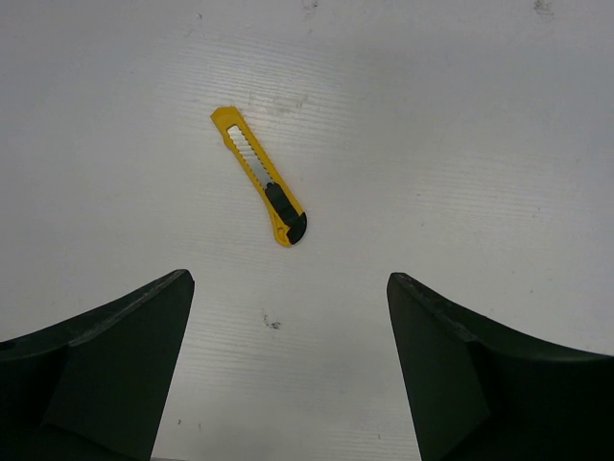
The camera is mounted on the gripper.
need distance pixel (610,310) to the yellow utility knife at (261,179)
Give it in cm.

33.7

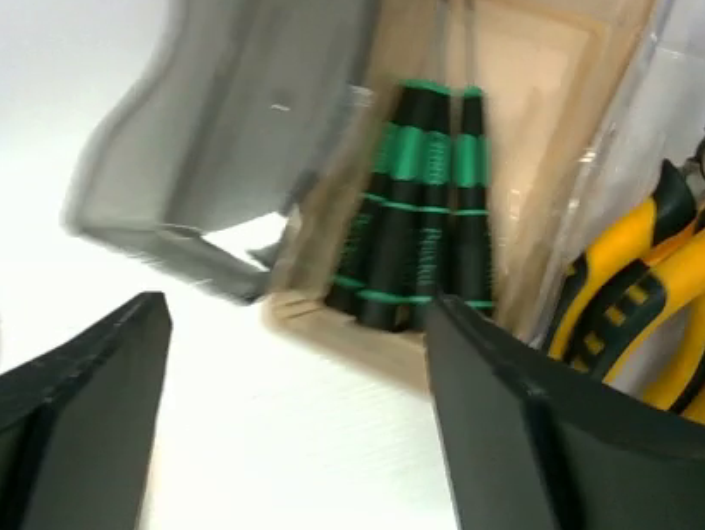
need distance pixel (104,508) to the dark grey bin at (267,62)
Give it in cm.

22.7

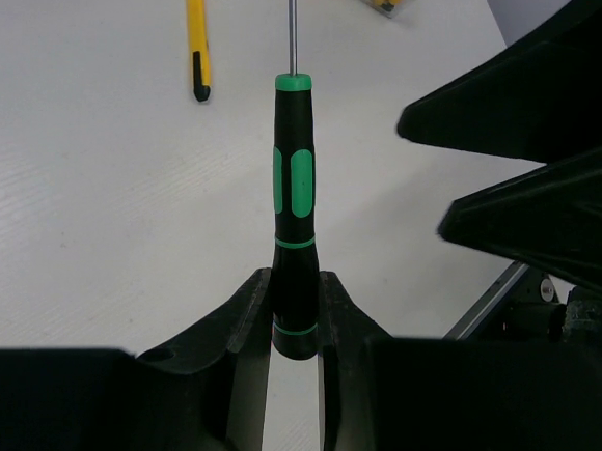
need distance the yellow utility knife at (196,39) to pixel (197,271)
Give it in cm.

18.4

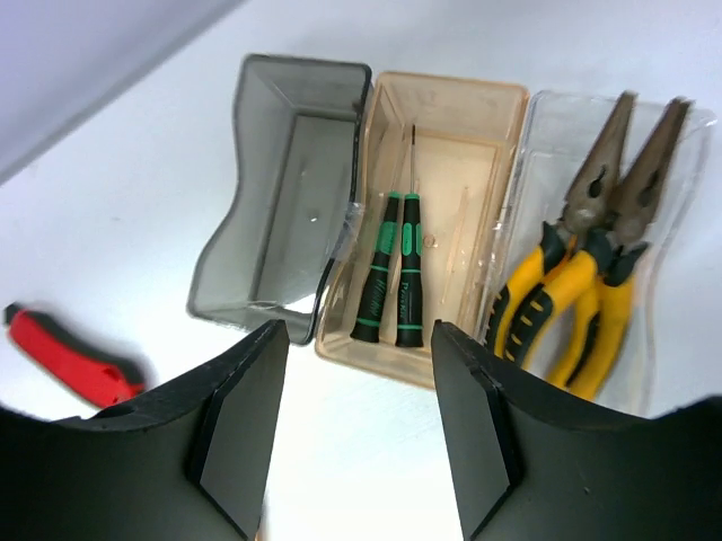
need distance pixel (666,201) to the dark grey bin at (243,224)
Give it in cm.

25.9

